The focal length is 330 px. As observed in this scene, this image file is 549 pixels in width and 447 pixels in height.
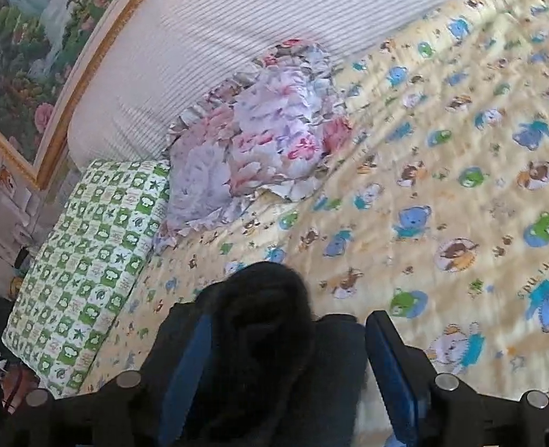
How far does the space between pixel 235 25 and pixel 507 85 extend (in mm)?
482

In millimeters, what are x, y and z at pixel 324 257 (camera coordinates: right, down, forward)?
(48, 33, 313)

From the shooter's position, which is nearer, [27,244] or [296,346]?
[296,346]

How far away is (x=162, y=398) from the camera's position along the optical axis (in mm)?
70

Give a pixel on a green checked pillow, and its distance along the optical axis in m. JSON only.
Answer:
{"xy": [90, 264], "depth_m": 0.651}

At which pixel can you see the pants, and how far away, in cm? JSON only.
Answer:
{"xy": [269, 387], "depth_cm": 14.4}

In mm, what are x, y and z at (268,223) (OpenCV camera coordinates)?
(-8, 0, 455)

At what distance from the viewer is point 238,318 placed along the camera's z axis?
15.8 cm

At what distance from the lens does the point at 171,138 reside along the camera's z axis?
0.740 metres

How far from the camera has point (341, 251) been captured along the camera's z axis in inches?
11.69

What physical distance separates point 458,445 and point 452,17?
0.552m

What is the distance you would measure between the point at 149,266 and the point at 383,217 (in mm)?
541

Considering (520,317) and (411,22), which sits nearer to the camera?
(520,317)

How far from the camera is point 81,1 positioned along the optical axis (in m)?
0.721

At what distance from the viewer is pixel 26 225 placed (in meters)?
1.905

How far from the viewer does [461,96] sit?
303 millimetres

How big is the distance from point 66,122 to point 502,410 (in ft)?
4.744

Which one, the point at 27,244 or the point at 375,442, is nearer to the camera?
the point at 375,442

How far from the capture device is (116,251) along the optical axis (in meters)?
0.666
